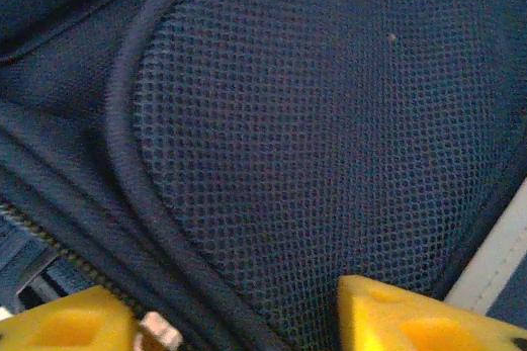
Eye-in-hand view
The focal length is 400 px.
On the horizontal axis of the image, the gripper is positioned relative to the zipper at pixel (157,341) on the right.
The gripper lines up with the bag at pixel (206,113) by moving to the left.
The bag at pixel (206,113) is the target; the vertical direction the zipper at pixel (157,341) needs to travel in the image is up.
